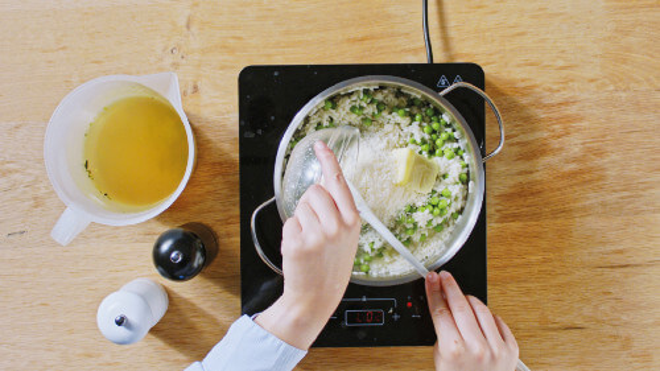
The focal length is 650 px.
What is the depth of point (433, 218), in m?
0.713
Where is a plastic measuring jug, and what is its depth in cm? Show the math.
Pixel: (74, 144)
Opposite edges: (60, 243), (135, 77)
Apparent span = √((135 − 60)² + (243 − 77)²) = 182 px
Physical span ≈ 19.6 cm
Depth = focal length × physical span / apparent span = 650 × 19.6 / 182 = 70.0 cm
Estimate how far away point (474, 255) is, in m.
0.741
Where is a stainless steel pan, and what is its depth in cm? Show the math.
Pixel: (473, 165)
Opposite edges: (275, 173), (499, 149)
Apparent span = √((499 − 275)² + (173 − 149)²) = 225 px
Physical span ≈ 24.6 cm
Depth = focal length × physical span / apparent span = 650 × 24.6 / 225 = 71.1 cm
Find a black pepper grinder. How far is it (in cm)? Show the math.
Pixel: (184, 251)
Opposite edges: (156, 267), (214, 234)
Apparent span = √((214 − 156)² + (267 − 234)²) = 67 px
Physical span ≈ 7.4 cm
Depth = focal length × physical span / apparent span = 650 × 7.4 / 67 = 71.8 cm
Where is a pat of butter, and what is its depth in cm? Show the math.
Pixel: (415, 170)
Opposite edges: (394, 152), (432, 185)
Apparent span = √((432 − 394)² + (185 − 152)²) = 50 px
Physical span ≈ 5.4 cm
Depth = focal length × physical span / apparent span = 650 × 5.4 / 50 = 70.2 cm
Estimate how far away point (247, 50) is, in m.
0.787
